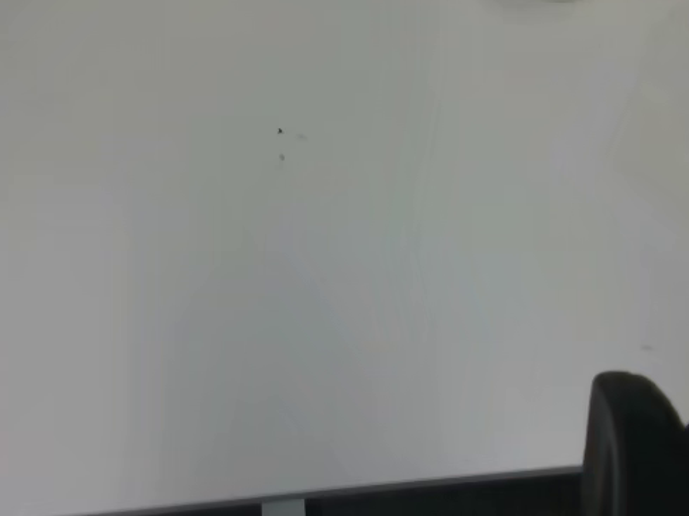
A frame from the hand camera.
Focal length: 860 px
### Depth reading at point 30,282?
Depth: 53.0 cm.

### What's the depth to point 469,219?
53.3 cm or so.

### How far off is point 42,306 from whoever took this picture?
The camera is 52.3 cm from point 42,306.

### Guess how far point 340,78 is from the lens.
It's roughly 58.3 cm from the lens.

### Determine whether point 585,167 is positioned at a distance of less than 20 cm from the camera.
No.

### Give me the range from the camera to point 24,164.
That's 56.5 cm.

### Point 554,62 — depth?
It's about 58.1 cm away.

